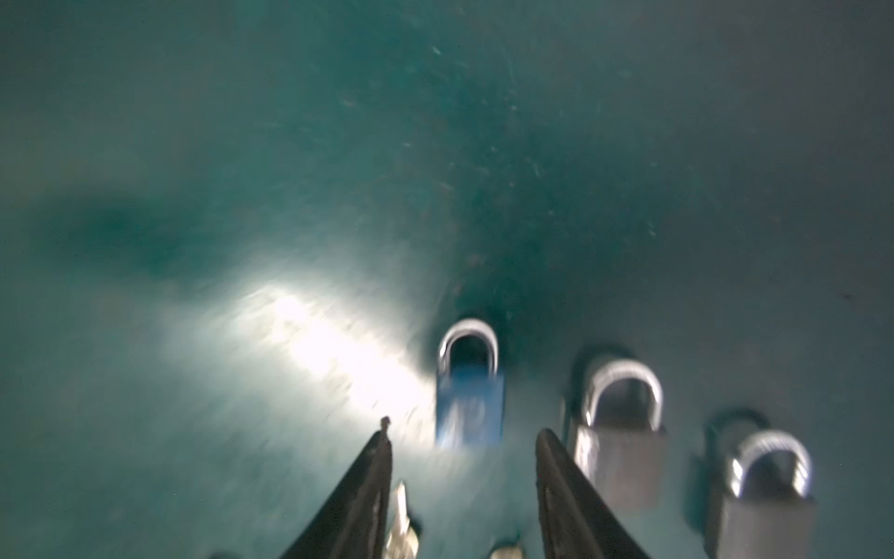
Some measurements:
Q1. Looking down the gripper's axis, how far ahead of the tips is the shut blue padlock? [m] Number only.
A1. 0.017

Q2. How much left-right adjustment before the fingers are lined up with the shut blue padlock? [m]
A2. right 0.003

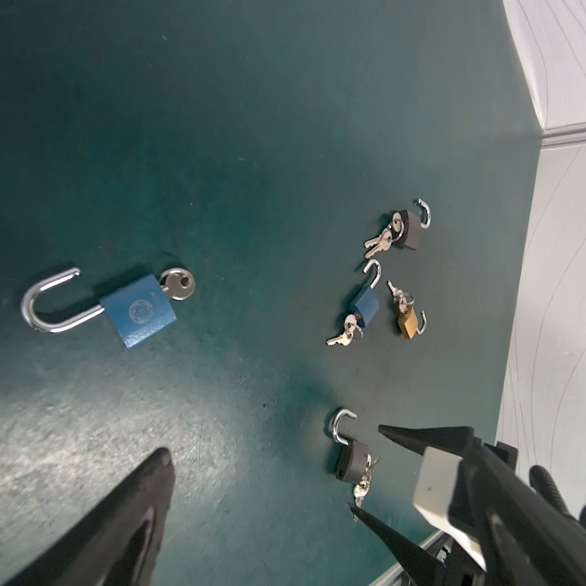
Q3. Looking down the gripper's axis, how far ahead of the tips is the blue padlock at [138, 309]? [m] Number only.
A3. 0.066

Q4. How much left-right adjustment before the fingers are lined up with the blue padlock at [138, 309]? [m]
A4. left 0.079

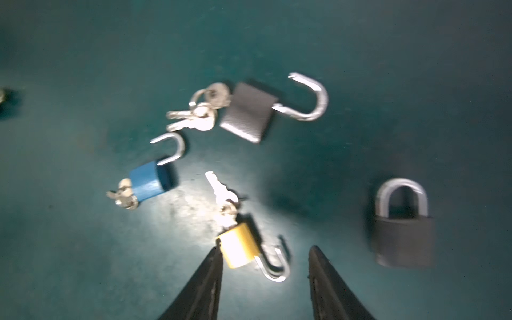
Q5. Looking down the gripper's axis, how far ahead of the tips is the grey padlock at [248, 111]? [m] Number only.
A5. 0.056

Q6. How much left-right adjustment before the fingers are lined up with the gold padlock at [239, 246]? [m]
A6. left 0.017

